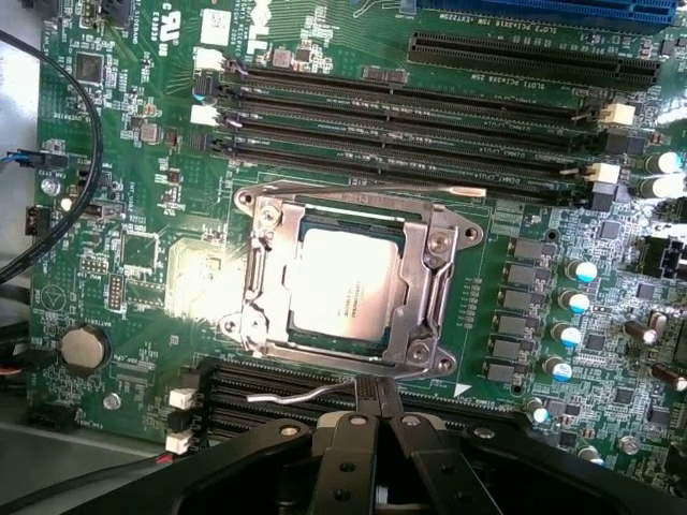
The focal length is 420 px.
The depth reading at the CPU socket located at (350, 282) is 17 centimeters.
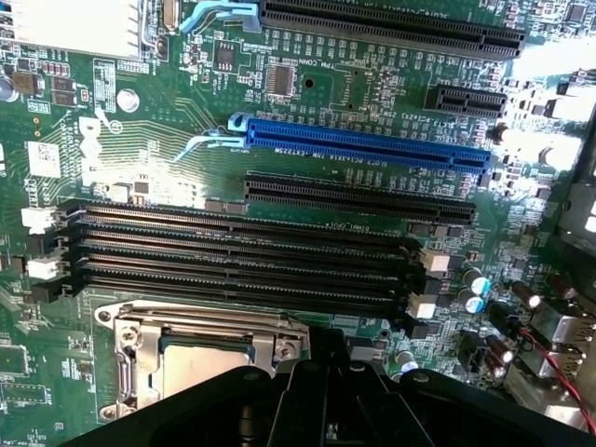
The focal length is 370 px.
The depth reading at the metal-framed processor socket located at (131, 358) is 17 centimeters.
